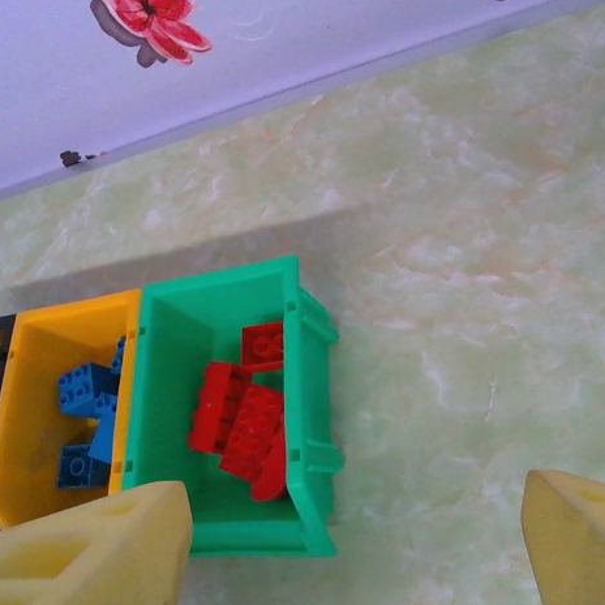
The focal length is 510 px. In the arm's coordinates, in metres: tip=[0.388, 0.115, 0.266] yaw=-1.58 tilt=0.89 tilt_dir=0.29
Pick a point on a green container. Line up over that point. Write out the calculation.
Green container: pixel (194, 316)
Where the gripper would land: (495, 509)
Gap right in the image ≈ -0.202 m
Gap up in the image ≈ 0.142 m
Image right, in the arm's axes = (cos(yaw), sin(yaw)) = (cos(-1.58), sin(-1.58)) = (-0.009, -1.000)
Image up, in the arm's axes = (-sin(yaw), cos(yaw)) = (1.000, -0.009)
Move = gap right * image right + gap up * image up = -0.202 * (-0.009, -1.000) + 0.142 * (1.000, -0.009) = (0.144, 0.201) m
Goal = tip + move = (0.388, 0.115) + (0.144, 0.201) = (0.532, 0.316) m
Length of the move = sqrt(0.144^2 + 0.201^2) = 0.247 m
Already lined up (within 0.02 m)? 0.247 >= 0.02, so no
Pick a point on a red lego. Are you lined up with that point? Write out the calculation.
Red lego: pixel (261, 351)
Where the gripper would land: (495, 509)
Gap right in the image ≈ -0.152 m
Gap up in the image ≈ 0.113 m
Image right, in the arm's axes = (cos(yaw), sin(yaw)) = (cos(-1.58), sin(-1.58)) = (-0.009, -1.000)
Image up, in the arm's axes = (-sin(yaw), cos(yaw)) = (1.000, -0.009)
Move = gap right * image right + gap up * image up = -0.152 * (-0.009, -1.000) + 0.113 * (1.000, -0.009) = (0.114, 0.151) m
Goal = tip + move = (0.388, 0.115) + (0.114, 0.151) = (0.502, 0.266) m
Length of the move = sqrt(0.114^2 + 0.151^2) = 0.189 m
Lined up (within 0.02 m)? 0.189 >= 0.02, so no
